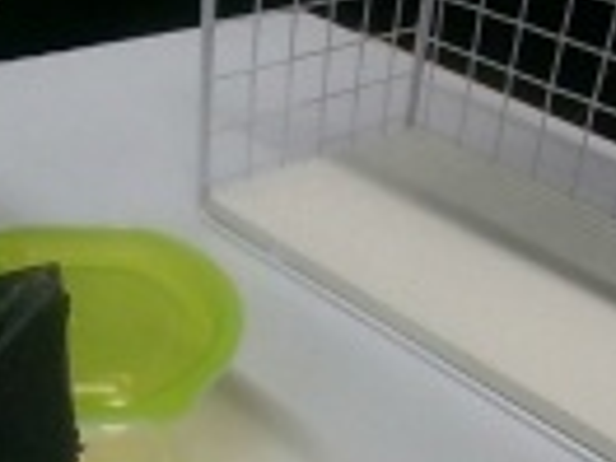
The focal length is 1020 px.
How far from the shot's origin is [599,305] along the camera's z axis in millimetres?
432

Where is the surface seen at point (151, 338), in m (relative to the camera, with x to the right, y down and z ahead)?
(-0.051, 0.036, 0.339)

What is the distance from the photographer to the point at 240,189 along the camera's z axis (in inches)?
19.73

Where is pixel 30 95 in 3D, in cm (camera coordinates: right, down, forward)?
(-16.1, -7.9, 60.8)

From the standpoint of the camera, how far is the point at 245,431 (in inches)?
14.32

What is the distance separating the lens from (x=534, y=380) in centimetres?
38.3

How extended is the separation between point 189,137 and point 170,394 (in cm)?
28.3

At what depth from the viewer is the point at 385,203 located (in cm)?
50.0

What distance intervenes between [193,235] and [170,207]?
3.0 centimetres

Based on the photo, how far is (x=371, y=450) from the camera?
1.178 feet

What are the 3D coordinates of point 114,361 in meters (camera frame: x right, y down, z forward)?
(-0.063, 0.043, 0.336)

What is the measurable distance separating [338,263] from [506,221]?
98 mm

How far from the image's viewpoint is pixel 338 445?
361mm

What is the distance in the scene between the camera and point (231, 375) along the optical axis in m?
0.390

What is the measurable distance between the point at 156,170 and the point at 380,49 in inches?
10.19

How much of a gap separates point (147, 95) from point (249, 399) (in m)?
0.293

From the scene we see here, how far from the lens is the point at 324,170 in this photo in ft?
1.721
